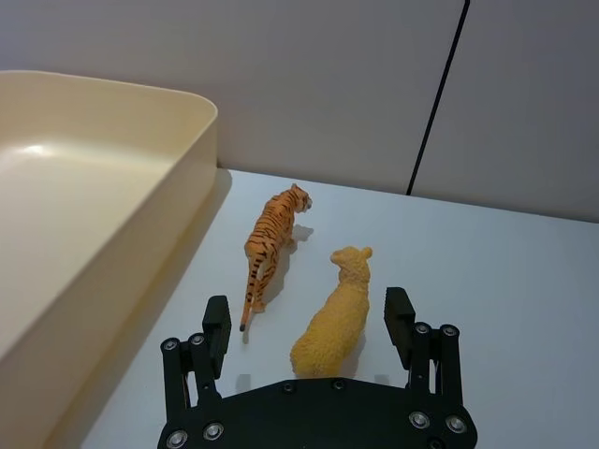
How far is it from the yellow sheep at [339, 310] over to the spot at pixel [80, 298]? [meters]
0.133 m.
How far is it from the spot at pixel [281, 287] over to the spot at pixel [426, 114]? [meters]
0.221 m.
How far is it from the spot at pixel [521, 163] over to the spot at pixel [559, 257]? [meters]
0.102 m.
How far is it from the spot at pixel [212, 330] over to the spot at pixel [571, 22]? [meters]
0.369 m.
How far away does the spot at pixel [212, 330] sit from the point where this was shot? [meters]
0.157 m.
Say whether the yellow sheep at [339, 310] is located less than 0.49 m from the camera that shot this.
Yes.
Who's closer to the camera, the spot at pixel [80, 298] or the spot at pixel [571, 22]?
The spot at pixel [80, 298].
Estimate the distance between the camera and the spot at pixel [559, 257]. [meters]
0.353 m.
